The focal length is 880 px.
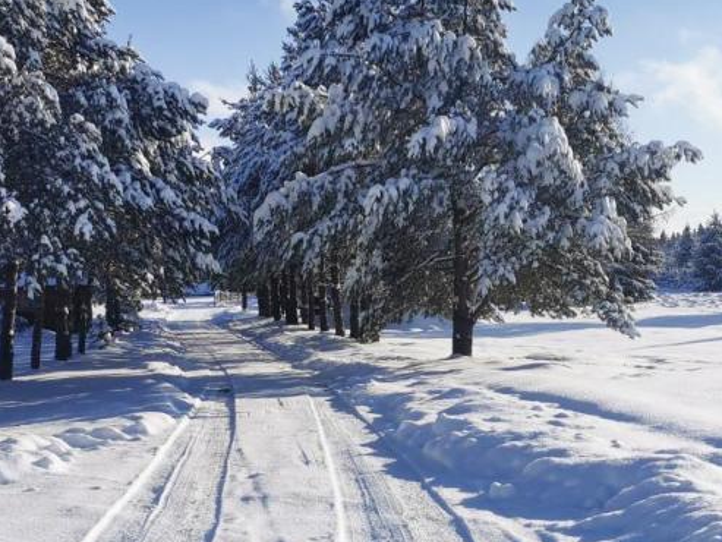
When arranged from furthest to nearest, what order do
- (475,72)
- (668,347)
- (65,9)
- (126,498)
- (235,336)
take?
1. (235,336)
2. (668,347)
3. (475,72)
4. (65,9)
5. (126,498)

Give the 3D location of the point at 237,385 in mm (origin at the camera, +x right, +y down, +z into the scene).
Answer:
(-2416, 2246, 17134)

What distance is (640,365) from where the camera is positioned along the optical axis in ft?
63.6

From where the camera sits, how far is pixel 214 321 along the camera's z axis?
58215mm

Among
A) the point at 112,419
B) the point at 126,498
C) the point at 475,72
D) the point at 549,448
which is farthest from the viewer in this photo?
the point at 475,72

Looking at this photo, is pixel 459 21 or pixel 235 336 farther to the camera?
pixel 235 336

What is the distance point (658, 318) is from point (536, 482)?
38.7 meters

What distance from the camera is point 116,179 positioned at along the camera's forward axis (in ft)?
55.5

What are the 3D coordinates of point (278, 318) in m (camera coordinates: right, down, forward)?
(-4.61, 2.65, 48.98)

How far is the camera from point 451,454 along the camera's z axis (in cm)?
975

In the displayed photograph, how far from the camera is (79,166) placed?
16748 millimetres

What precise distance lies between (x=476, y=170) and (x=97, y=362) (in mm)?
12050

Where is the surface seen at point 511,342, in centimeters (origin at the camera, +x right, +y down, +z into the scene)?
(514, 242, 3021)

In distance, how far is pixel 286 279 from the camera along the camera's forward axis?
4111cm

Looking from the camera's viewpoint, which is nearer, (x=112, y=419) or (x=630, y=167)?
(x=112, y=419)

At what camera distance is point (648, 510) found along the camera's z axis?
266 inches

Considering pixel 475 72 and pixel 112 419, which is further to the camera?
pixel 475 72

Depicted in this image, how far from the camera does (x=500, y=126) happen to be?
1937 centimetres

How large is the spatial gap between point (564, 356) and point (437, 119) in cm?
763

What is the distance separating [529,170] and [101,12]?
1000cm

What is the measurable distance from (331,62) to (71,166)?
6.44m

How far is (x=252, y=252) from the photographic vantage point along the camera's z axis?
3174 centimetres

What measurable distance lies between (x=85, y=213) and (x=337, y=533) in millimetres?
11561
